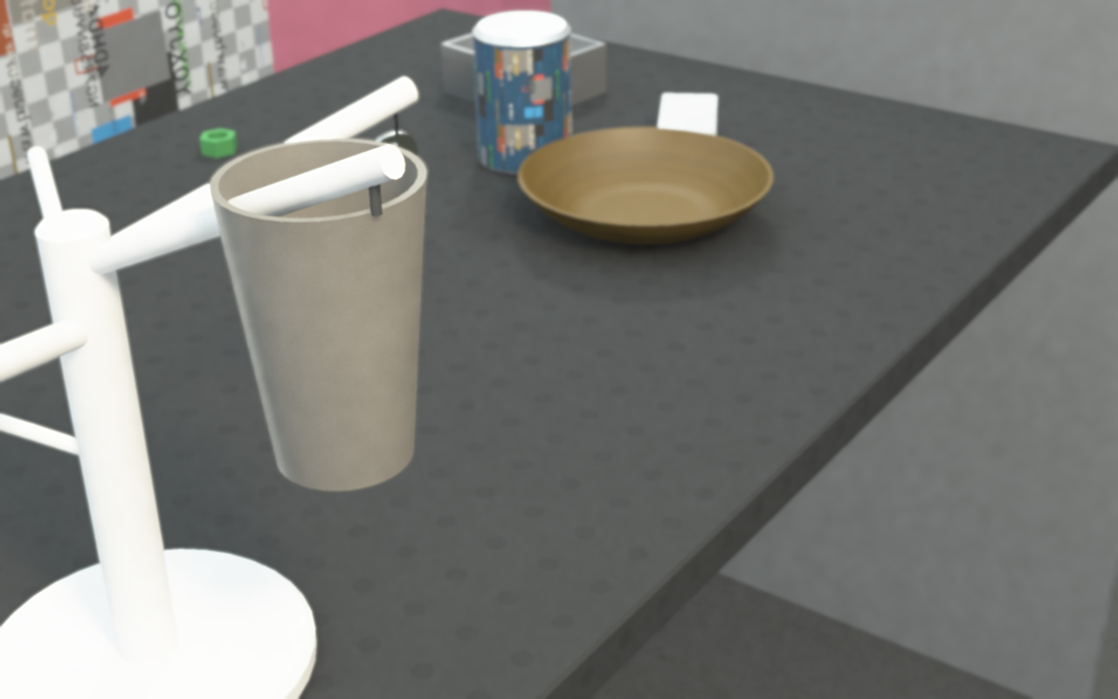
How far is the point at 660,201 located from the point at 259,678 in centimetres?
57.2

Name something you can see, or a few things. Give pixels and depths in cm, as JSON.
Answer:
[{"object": "can", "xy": [521, 86], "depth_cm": 116.6}, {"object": "bowl", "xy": [645, 183], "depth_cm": 117.6}]

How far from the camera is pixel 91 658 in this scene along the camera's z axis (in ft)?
2.27

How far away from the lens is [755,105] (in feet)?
4.38

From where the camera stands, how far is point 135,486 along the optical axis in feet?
2.13

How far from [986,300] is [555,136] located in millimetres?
348

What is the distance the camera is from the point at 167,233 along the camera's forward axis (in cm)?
56.4

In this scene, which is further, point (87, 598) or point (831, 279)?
point (831, 279)

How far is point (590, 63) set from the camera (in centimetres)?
134.2

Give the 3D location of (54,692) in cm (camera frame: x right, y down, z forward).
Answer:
(-21.8, 14.8, 67.3)

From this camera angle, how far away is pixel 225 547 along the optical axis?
0.79 meters

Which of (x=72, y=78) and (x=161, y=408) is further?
(x=72, y=78)

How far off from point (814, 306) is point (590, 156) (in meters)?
0.25

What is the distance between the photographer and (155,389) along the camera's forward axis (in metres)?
0.93

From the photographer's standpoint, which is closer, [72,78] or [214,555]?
[214,555]

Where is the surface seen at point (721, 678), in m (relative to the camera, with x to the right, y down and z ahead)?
(0.189, 0.383, 1.811)

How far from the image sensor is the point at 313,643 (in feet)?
2.31

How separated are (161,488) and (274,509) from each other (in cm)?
6.8
